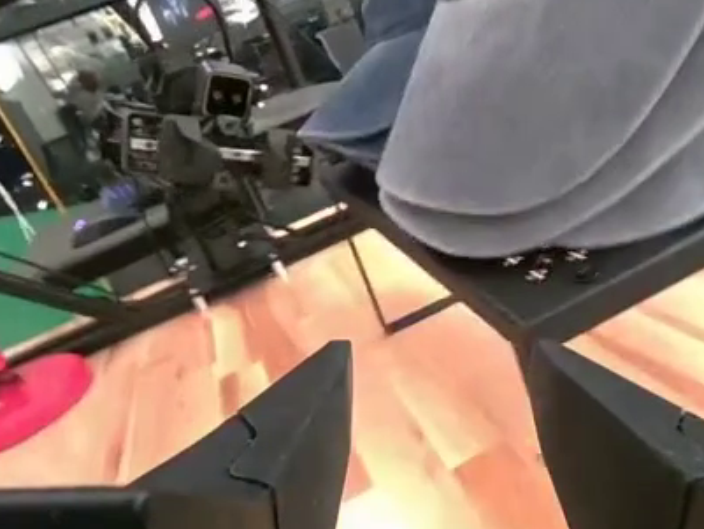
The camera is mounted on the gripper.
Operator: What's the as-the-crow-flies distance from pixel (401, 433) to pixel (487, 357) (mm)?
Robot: 90 mm
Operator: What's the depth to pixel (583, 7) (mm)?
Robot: 163 mm
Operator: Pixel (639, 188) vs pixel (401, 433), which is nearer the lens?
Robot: pixel (639, 188)
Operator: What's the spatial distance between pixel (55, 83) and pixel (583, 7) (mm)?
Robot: 4158 mm
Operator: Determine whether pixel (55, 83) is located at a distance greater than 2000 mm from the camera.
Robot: yes
